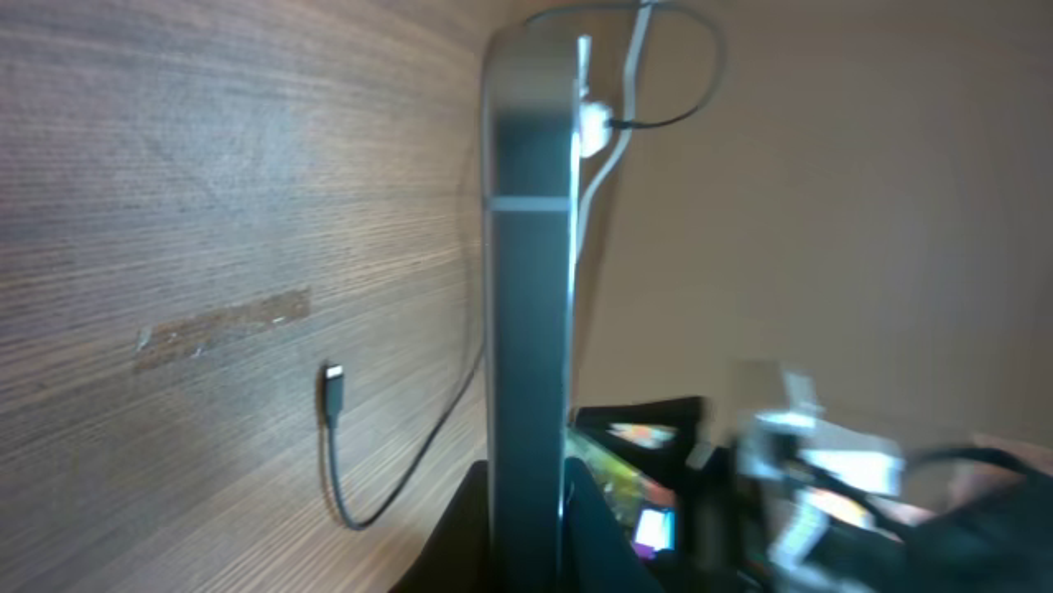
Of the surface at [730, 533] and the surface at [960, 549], the surface at [730, 533] is lower.
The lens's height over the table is 7.4 inches.
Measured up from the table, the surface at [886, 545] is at 11.5 inches.
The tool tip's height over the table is 6.5 inches.
